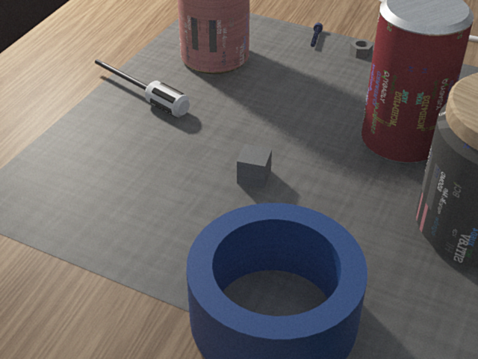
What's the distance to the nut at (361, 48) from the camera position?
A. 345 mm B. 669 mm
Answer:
B.
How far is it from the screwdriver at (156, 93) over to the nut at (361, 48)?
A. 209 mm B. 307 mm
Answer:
A.
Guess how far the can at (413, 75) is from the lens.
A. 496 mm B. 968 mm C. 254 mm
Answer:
A.
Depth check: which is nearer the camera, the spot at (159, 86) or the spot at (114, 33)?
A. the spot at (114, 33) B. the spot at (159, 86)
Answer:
B.
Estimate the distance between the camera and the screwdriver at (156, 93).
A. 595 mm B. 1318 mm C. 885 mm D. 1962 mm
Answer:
A.
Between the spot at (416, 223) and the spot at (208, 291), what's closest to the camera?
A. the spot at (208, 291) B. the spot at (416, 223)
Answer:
A.
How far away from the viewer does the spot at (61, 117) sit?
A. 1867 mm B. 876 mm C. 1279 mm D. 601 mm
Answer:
D.
